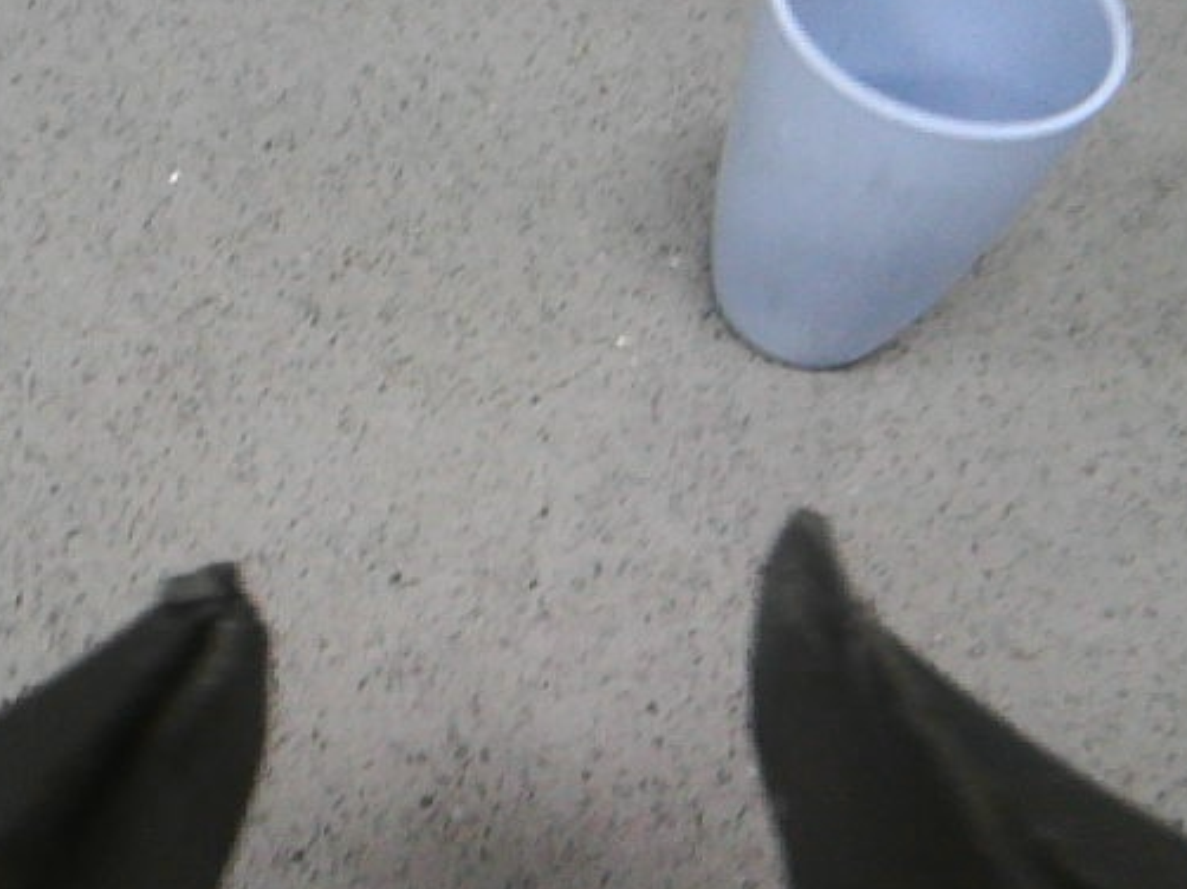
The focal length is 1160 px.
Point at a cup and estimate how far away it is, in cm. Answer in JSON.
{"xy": [939, 43], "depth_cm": 29.6}
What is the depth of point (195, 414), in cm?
30.1
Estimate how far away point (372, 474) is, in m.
0.296
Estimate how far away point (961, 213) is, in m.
0.250
